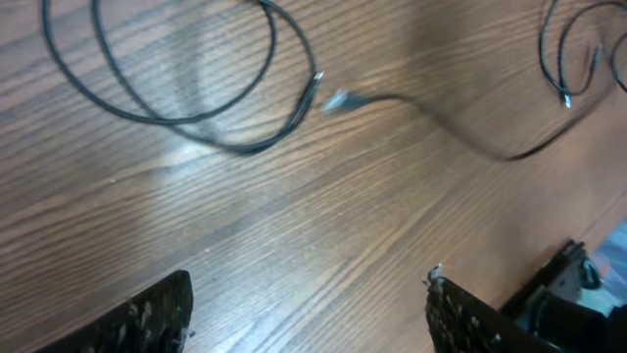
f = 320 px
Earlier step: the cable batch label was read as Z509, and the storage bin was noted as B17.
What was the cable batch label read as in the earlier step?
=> It was Z509.
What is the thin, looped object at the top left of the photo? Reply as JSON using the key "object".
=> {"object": "black cable"}
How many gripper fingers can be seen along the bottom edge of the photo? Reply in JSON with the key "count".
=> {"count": 2}
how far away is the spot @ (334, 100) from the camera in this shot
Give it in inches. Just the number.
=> 12.0
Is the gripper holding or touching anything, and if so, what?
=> The gripper isn't holding anything; there is only bare table visible between its fingers.
